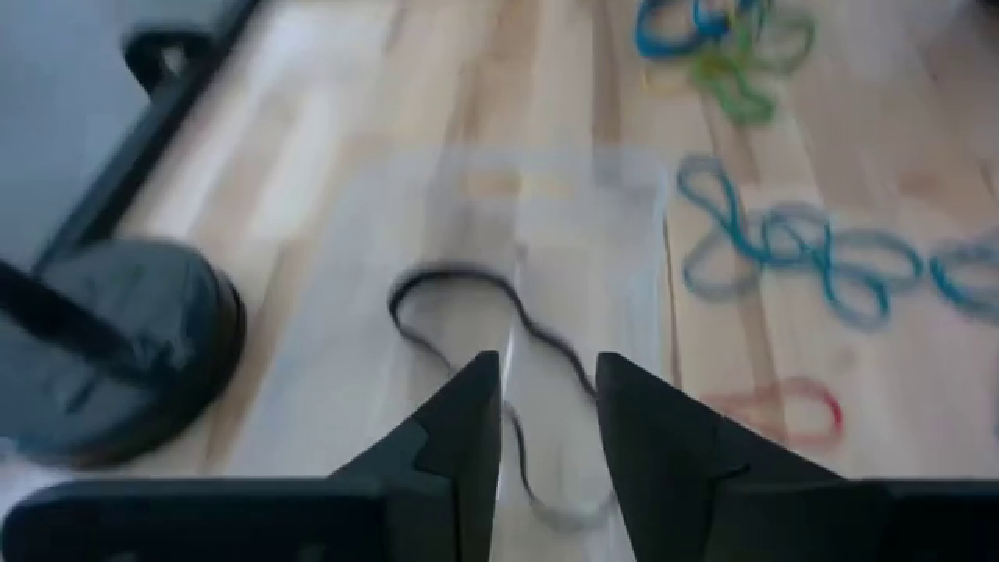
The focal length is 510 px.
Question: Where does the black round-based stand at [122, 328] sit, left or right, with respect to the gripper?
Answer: Left

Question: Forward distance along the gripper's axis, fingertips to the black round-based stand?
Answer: 13.5 centimetres

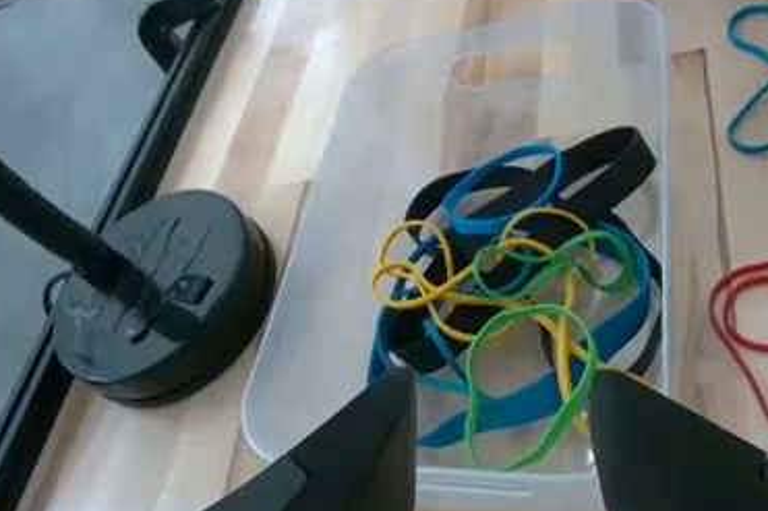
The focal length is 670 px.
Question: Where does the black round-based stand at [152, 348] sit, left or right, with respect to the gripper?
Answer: Left

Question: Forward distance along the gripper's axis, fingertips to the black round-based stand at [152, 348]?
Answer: 20.7 centimetres

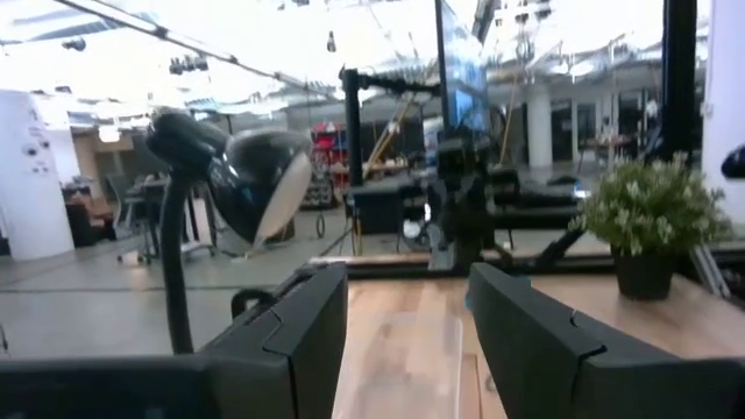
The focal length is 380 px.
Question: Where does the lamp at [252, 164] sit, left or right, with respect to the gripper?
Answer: Left

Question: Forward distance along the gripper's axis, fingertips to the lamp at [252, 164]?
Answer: 23.6 centimetres

